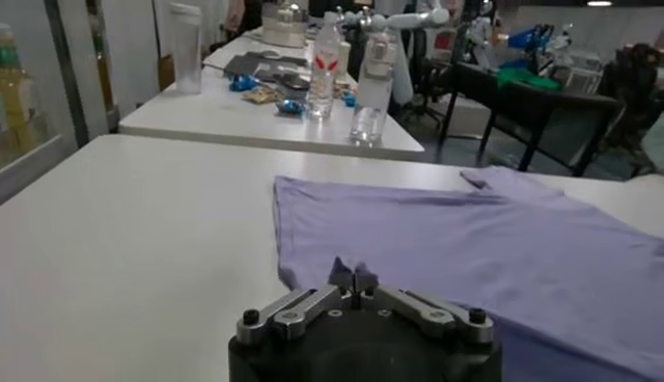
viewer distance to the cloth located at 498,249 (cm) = 42.8
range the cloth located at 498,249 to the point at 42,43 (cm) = 189.5
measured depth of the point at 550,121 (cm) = 243.4
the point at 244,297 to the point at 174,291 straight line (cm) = 5.9
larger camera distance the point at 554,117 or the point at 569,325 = point at 554,117
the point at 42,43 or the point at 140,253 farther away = point at 42,43
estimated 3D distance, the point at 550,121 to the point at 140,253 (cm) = 280.1
